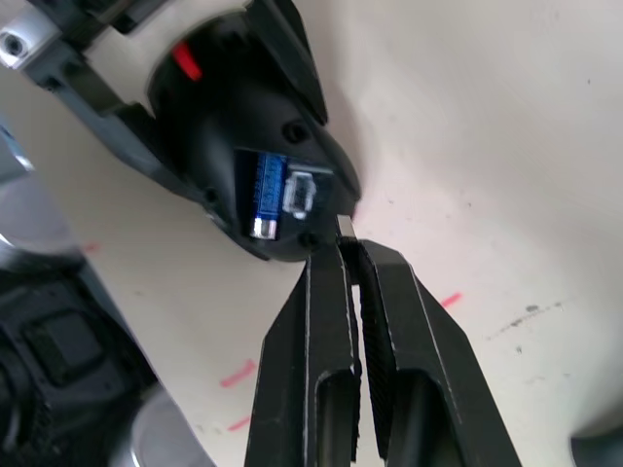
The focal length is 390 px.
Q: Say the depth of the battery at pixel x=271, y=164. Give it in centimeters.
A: From where the picture was taken, the battery at pixel x=271, y=164 is about 15.2cm away.
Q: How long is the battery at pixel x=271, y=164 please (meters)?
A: The real-world length of the battery at pixel x=271, y=164 comes to approximately 0.035m.
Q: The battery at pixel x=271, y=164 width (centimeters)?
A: A gripper closing on the battery at pixel x=271, y=164 needs an opening of about 1.1cm.
